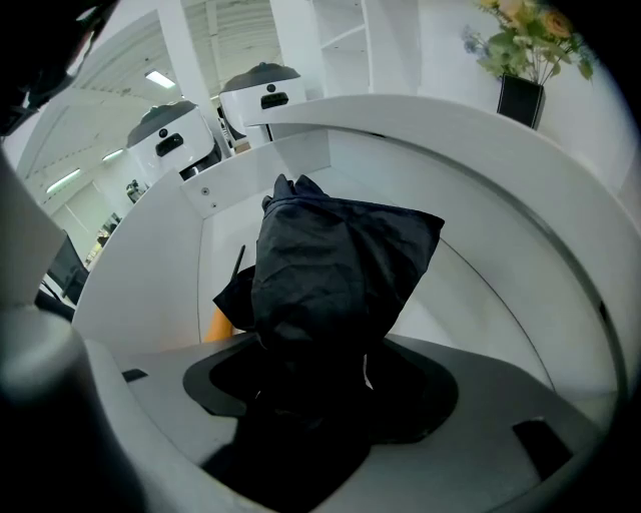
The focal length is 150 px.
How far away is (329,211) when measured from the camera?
8.4 cm

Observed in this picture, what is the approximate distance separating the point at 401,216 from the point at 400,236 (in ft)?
0.040

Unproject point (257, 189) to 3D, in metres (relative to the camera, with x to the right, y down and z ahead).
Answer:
(-0.121, -0.131, 0.273)

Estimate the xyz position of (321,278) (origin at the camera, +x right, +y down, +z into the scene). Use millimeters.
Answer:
(1, 11, 76)

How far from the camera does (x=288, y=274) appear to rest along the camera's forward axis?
77mm

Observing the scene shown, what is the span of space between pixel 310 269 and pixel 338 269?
0.014 m

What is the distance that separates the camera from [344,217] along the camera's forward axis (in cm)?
8.4

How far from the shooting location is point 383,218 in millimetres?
83

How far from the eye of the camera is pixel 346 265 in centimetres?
7.7

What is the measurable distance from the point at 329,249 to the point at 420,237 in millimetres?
54

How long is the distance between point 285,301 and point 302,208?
0.051 metres

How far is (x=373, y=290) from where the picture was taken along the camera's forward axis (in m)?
0.079

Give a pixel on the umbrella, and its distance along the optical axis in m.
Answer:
(341, 262), 0.077 m

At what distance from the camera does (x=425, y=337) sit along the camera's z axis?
5.21 inches

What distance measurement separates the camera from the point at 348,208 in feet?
0.275
